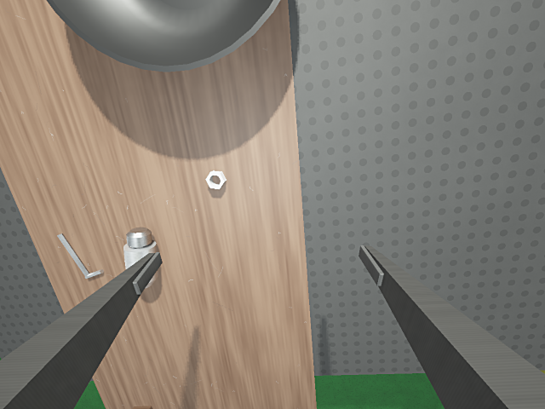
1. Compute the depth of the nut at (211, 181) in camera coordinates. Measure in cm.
17.4 cm.
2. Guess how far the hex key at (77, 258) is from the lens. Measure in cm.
20.7 cm.
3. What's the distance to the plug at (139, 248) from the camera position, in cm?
17.9 cm.
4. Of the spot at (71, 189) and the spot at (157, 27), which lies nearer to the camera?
The spot at (157, 27).
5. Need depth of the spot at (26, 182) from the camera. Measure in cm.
19.1 cm.
